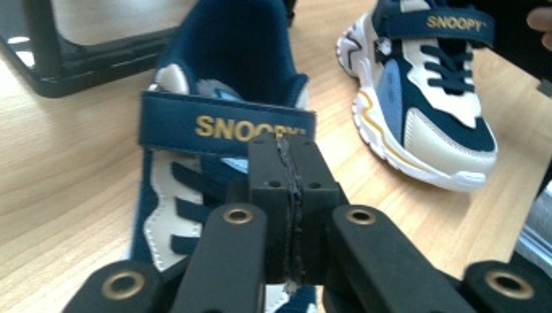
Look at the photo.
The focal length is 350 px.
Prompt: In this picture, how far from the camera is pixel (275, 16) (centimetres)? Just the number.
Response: 18

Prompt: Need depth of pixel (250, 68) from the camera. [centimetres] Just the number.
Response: 19

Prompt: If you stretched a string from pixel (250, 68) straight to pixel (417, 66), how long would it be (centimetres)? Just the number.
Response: 15

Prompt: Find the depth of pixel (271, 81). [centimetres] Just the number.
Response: 19

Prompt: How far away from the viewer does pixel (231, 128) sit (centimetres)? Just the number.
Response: 12

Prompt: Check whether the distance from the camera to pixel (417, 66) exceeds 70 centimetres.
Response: no

